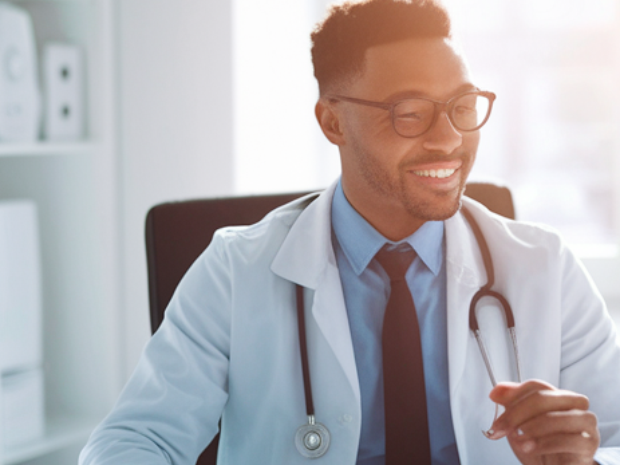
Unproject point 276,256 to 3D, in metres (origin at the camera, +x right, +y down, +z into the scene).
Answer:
(-0.05, 0.03, 1.72)

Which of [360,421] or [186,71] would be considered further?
[186,71]

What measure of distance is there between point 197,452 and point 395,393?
27cm

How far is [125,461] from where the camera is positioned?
1.39 metres

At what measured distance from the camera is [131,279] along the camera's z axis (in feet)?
10.4

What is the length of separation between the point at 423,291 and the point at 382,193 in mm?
148

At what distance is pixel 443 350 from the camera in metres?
1.72

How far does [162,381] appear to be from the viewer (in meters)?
1.62

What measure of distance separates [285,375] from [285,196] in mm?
378

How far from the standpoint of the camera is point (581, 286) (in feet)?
5.81

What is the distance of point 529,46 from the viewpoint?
331 centimetres

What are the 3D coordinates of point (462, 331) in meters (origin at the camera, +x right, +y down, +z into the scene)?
(0.20, 0.13, 1.69)

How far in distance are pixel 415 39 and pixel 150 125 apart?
1.47 m

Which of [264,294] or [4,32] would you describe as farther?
[4,32]

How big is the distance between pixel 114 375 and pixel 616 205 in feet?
4.40

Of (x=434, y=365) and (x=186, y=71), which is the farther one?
(x=186, y=71)

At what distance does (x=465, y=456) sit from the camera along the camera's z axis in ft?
5.38

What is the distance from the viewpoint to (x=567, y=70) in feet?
10.7

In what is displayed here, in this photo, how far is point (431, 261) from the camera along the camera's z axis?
175 centimetres

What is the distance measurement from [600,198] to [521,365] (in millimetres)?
1669

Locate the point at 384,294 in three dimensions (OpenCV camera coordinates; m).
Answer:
(0.10, 0.08, 1.73)
